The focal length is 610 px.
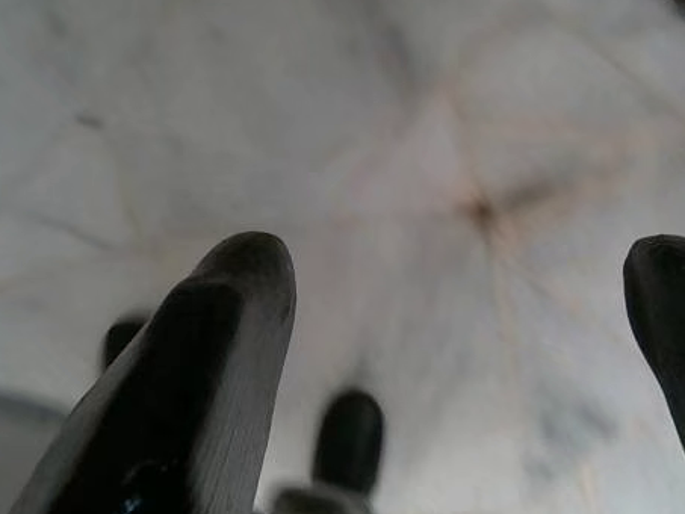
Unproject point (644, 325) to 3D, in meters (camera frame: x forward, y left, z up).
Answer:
(0.094, -0.048, -0.011)

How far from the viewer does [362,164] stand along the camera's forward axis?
0.665 meters

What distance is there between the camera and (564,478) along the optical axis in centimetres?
60.7

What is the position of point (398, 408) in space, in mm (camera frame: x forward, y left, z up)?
(635, -58, -157)

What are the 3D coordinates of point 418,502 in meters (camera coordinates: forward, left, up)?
(0.627, -0.077, -0.249)

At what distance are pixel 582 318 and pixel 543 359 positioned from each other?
0.193 feet

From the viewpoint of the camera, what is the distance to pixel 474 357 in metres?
0.628

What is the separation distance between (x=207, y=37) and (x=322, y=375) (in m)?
0.456

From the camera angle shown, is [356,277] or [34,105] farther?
[34,105]

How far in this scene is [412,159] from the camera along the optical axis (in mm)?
654

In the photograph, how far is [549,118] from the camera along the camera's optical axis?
63.5cm

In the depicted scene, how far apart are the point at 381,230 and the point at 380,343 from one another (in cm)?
12.1

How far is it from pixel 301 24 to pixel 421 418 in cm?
49.6

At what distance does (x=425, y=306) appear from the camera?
2.096ft

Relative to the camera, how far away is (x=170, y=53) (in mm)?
773

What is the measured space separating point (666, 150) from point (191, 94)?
56.4 centimetres

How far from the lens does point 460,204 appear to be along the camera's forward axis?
2.103ft

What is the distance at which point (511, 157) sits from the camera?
2.091ft

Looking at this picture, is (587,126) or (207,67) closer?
(587,126)

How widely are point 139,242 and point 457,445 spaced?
41.8 centimetres
